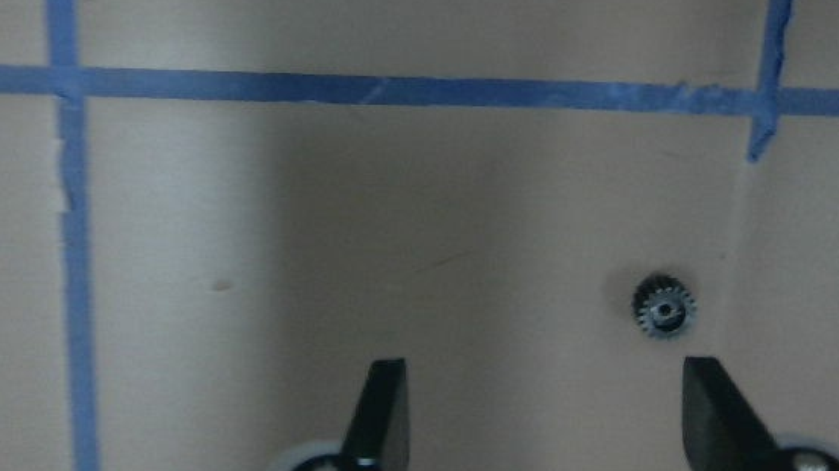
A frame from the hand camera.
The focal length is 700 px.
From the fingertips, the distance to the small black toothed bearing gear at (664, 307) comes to 12 cm.
